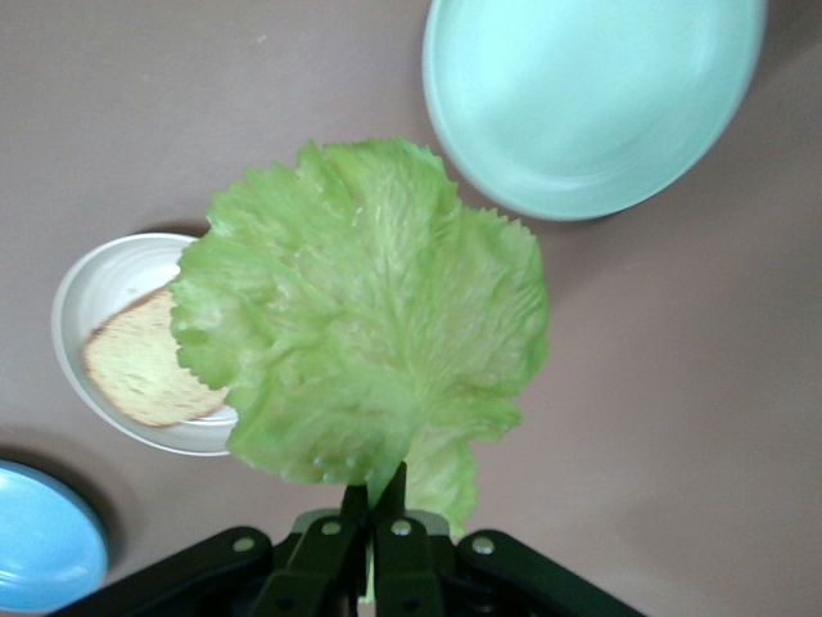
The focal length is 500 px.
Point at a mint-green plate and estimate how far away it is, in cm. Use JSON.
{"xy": [572, 108], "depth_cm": 33.0}
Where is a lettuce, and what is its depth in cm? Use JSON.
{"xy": [366, 311], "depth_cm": 13.6}
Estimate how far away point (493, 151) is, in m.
0.336
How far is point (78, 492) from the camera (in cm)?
49.2
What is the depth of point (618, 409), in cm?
43.1
